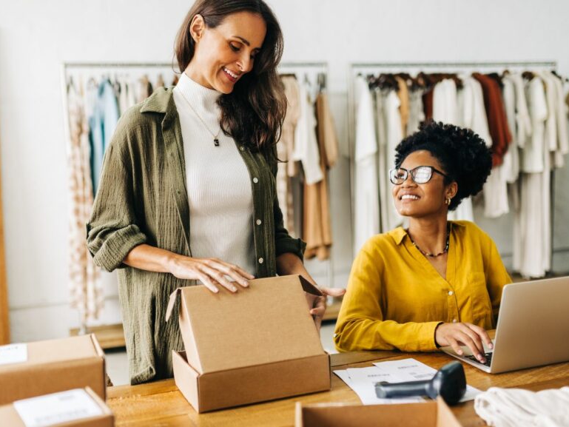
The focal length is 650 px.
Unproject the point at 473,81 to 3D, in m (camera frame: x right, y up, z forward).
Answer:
(1.30, 0.92, 4.52)

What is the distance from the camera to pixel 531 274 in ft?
16.3

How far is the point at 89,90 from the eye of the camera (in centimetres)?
397

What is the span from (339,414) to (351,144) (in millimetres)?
3752

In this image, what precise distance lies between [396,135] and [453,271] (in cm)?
250

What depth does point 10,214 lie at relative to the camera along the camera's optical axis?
4143mm

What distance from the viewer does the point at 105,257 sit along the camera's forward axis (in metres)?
1.54

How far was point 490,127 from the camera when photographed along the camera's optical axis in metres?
4.60

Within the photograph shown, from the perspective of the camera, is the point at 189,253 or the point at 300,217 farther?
the point at 300,217

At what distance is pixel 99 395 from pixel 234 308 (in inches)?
12.3

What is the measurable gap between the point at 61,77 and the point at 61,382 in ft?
11.4

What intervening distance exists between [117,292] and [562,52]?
423cm

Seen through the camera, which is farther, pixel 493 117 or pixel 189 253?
pixel 493 117

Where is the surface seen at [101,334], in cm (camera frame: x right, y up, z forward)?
(-117, -77, 415)

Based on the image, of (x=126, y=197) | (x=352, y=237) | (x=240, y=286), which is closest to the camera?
(x=240, y=286)

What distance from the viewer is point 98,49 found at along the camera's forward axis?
4252 mm

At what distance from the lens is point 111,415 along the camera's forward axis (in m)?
0.90

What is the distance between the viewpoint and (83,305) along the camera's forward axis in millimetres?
3973

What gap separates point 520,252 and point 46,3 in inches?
152

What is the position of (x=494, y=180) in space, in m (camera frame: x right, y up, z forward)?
(1.50, 0.23, 4.69)

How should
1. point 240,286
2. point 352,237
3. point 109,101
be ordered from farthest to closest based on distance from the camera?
point 352,237
point 109,101
point 240,286

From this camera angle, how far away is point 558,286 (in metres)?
1.45
